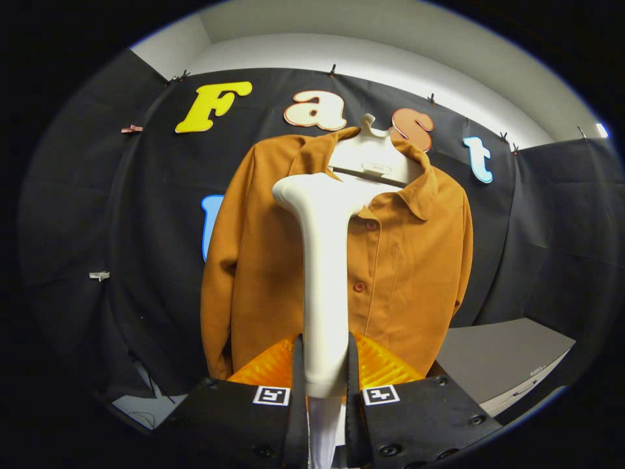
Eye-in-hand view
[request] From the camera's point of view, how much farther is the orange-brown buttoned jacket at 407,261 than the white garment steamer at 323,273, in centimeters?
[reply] The orange-brown buttoned jacket at 407,261 sits 16.9 cm further back.
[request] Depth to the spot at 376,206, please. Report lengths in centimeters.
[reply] That's 29.5 cm.
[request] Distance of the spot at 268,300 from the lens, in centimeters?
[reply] Looks like 28.3 cm.
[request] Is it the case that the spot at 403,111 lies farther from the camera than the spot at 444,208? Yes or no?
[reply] Yes
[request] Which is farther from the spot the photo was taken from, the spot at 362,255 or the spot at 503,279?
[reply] That's the spot at 503,279.
